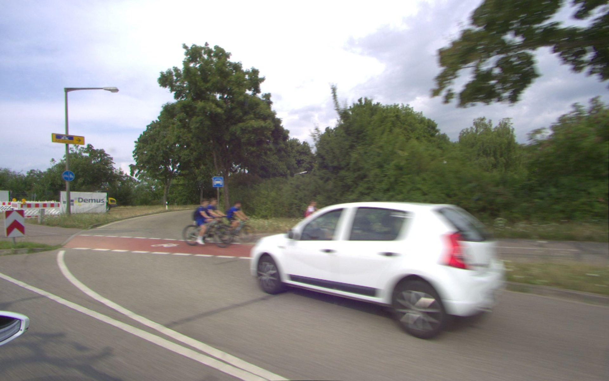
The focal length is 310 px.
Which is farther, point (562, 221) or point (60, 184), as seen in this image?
point (60, 184)

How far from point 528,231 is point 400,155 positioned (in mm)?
5388

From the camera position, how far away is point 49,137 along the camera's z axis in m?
17.8

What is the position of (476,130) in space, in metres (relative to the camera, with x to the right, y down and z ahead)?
(21.80, -8.06, 39.65)

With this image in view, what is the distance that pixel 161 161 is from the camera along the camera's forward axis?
43.9 m

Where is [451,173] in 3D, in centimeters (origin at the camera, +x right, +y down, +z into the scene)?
(646, -98, 1372)

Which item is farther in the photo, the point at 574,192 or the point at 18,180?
the point at 18,180

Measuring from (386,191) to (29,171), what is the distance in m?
74.4

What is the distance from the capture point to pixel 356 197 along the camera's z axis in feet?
50.7

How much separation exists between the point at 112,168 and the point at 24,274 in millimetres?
53994

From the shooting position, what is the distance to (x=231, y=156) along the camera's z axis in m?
23.0

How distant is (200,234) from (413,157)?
9.95 metres

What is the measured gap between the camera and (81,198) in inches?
1060

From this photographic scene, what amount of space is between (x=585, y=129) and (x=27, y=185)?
74.2 meters

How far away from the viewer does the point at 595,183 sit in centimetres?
1153

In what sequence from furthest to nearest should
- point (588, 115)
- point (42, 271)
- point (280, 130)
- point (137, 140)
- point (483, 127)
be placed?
point (137, 140) > point (483, 127) > point (280, 130) > point (588, 115) > point (42, 271)

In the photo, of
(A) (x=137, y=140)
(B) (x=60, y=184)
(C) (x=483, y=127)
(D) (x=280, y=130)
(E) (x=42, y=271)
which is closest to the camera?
(E) (x=42, y=271)

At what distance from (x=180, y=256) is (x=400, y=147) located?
10.6m

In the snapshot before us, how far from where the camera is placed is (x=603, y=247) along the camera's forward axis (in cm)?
885

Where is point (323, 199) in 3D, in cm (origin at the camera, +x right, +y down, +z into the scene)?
(107, 18, 1849)

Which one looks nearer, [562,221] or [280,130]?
[562,221]

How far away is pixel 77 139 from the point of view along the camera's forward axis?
18.9 metres

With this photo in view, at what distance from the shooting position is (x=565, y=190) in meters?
12.5
